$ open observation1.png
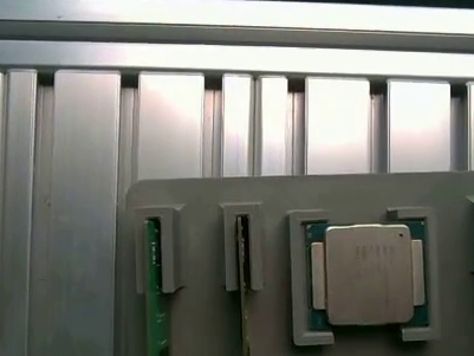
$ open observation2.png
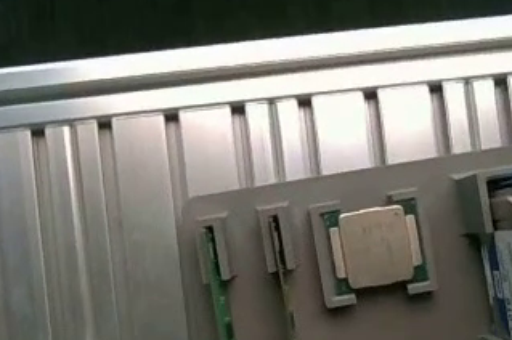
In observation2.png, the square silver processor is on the right.
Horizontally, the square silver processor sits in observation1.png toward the right.
